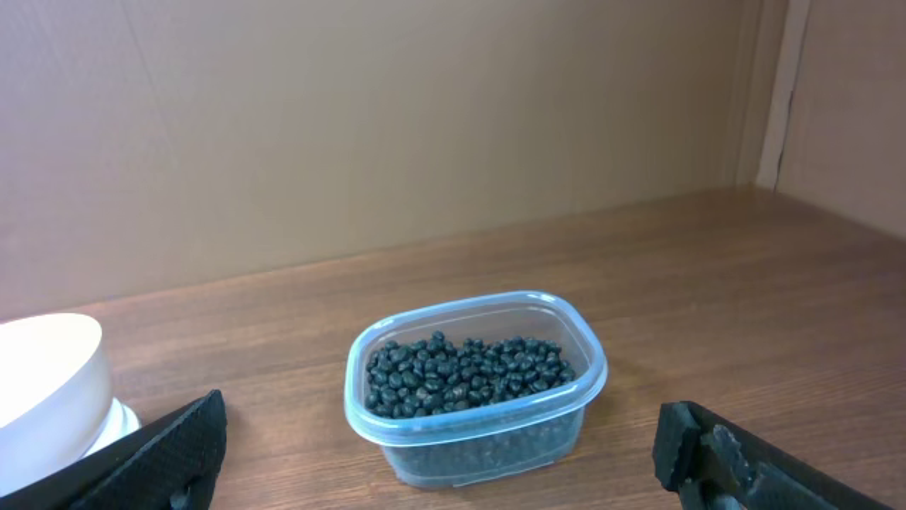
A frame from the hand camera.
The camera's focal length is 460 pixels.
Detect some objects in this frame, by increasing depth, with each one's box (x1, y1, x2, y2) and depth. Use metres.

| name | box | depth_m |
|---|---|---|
| clear plastic container | [344, 292, 607, 489] | 0.263 |
| white bowl | [0, 313, 139, 496] | 0.270 |

